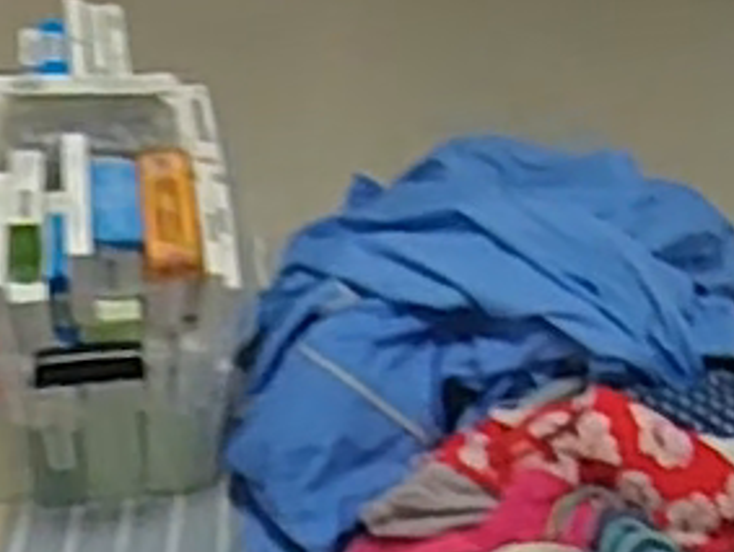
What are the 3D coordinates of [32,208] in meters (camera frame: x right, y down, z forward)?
(-0.270, -0.056, 1.245)

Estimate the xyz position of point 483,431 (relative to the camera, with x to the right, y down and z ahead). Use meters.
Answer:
(0.104, 0.137, 1.304)

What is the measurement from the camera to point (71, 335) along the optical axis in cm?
126.7

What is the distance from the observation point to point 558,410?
127.9 cm

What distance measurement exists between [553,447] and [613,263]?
0.663ft

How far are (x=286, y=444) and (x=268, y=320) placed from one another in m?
0.157

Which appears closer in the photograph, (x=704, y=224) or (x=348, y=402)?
(x=348, y=402)

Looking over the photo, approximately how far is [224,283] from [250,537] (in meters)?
0.254

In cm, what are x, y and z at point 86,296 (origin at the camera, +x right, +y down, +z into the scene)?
(-23.0, 1.6, 126.3)

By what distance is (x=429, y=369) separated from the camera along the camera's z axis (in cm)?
137.9

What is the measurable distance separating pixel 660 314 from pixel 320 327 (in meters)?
0.317

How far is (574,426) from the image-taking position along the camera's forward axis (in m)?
1.267

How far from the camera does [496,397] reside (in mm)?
1359

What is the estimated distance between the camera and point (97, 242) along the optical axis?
1248 millimetres

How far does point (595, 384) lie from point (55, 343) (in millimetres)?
468

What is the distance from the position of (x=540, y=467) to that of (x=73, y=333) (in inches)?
15.99

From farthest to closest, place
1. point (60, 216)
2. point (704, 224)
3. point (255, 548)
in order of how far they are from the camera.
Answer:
point (704, 224) → point (255, 548) → point (60, 216)

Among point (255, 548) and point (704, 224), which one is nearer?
point (255, 548)

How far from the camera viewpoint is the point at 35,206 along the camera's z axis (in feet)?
4.093

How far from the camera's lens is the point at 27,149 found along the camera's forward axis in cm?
130.2

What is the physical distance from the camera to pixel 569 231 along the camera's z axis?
4.628 ft

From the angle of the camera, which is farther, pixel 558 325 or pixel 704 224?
pixel 704 224

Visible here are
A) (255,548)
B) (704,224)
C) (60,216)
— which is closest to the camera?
(60,216)
